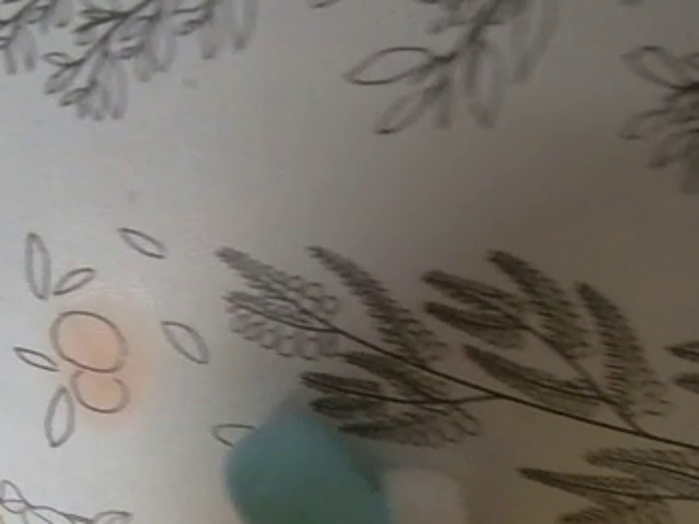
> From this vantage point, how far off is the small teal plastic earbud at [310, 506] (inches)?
About 3.5 inches.
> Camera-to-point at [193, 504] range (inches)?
About 3.9 inches.
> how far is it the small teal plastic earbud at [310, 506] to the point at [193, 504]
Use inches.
About 0.7 inches.
